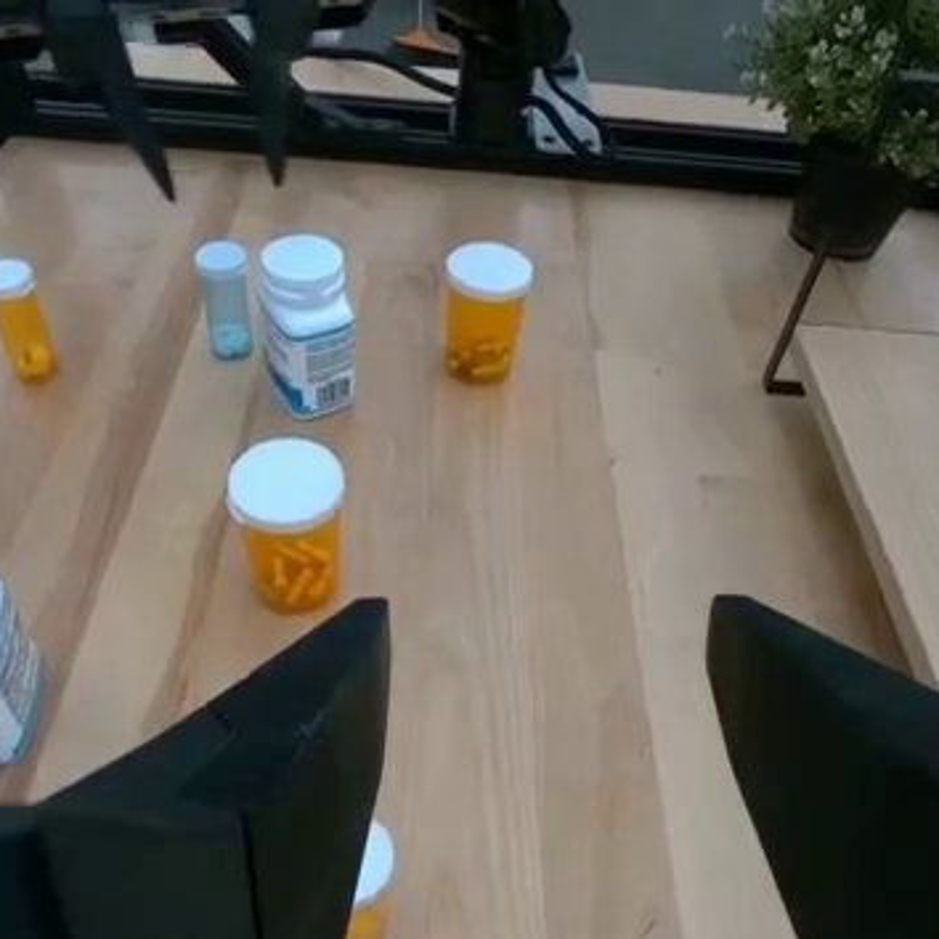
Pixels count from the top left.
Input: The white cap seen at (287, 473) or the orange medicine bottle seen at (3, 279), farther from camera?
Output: The orange medicine bottle sits farther back.
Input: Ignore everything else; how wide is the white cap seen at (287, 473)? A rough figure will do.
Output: Something like 4 cm.
